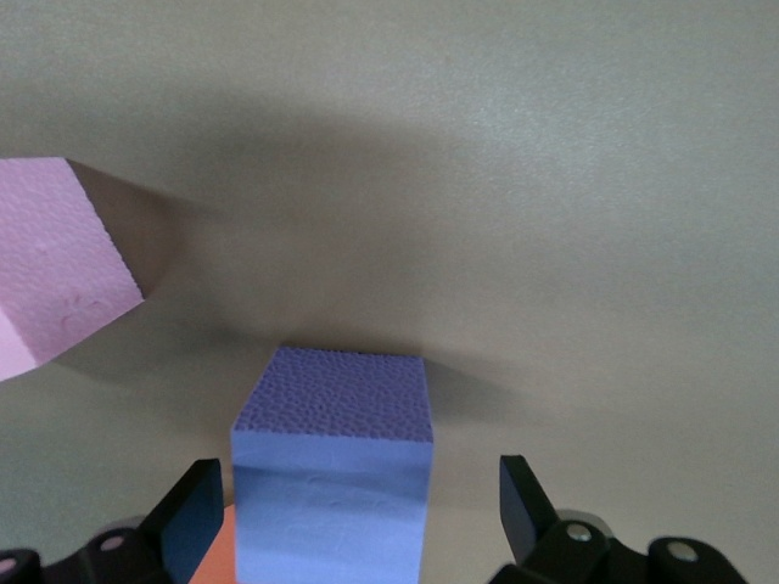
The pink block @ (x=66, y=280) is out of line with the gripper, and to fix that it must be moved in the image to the right.
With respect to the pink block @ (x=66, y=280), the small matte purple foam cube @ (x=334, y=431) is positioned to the right in the frame.
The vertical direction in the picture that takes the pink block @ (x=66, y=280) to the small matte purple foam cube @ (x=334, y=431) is down.
